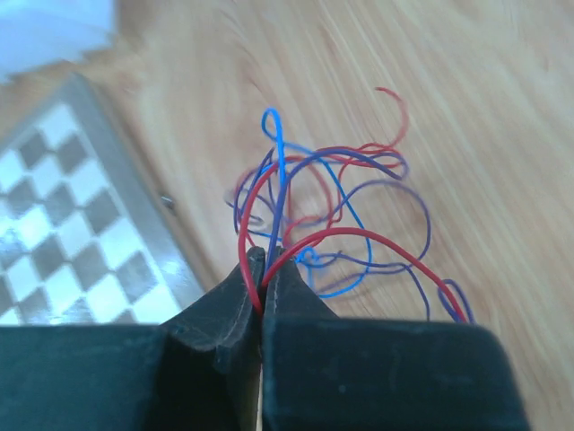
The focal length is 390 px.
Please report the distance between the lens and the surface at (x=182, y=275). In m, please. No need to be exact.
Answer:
About 0.27 m
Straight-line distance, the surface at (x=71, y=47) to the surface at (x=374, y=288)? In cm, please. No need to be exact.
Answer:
About 33 cm
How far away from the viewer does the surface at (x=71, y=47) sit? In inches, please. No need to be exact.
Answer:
About 13 in
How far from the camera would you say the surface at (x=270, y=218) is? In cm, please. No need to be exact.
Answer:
About 28 cm
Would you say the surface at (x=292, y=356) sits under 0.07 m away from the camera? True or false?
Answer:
True
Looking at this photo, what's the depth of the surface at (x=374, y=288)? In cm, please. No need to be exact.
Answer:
About 26 cm
